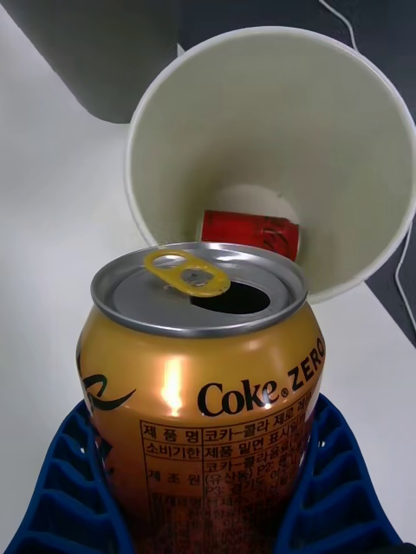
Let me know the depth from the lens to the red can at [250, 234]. Approximately 0.362 meters.
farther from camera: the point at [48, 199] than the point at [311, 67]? Yep.
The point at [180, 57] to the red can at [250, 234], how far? Approximately 0.177 meters.
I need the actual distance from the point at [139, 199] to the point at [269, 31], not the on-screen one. Approximately 0.151 meters.
